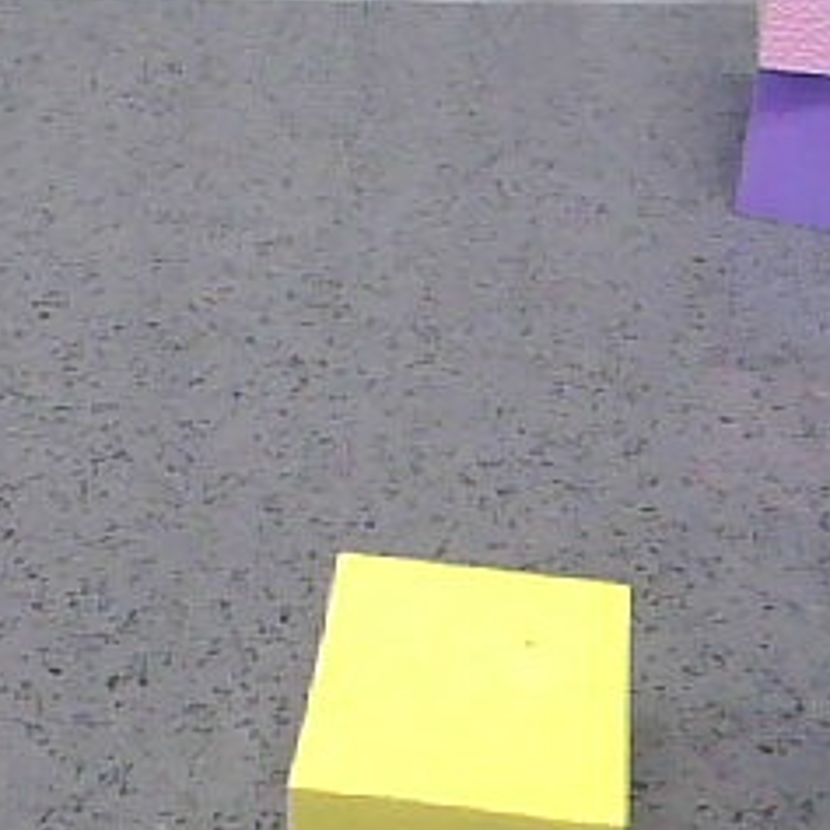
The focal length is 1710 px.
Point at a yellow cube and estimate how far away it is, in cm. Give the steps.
Position in the image: (464, 751)
Edge pixels: (291, 768), (629, 811)
Apparent span = sqrt((629 - 291)**2 + (811 - 768)**2) = 341 px
Real span ~ 5.9 cm
Distance from the camera = focal length * real span / apparent span = 1710 * 5.9 / 341 = 29.6 cm
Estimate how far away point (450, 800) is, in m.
0.300
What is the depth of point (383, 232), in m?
0.564
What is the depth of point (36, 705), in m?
0.393
